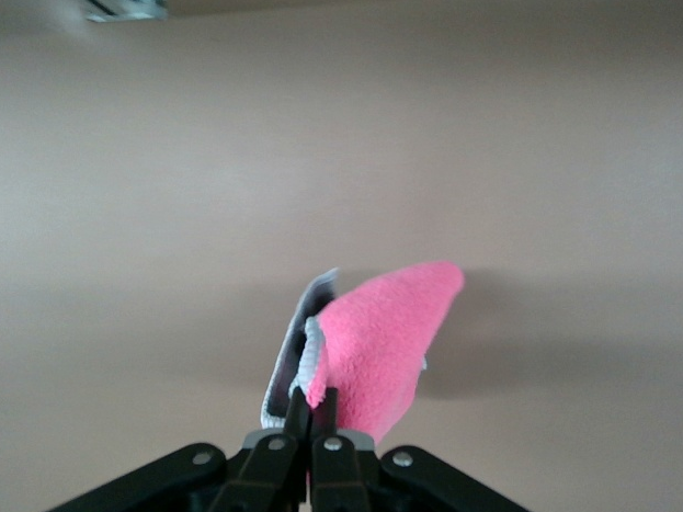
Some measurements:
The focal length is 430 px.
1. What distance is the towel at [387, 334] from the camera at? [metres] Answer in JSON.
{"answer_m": 0.185}
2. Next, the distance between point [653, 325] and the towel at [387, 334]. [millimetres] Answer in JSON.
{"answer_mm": 365}
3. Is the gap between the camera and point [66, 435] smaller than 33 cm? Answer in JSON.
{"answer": false}
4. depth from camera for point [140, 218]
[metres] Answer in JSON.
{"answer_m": 0.479}
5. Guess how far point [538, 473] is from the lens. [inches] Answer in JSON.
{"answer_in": 17.1}
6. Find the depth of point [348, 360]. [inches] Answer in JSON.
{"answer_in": 6.6}
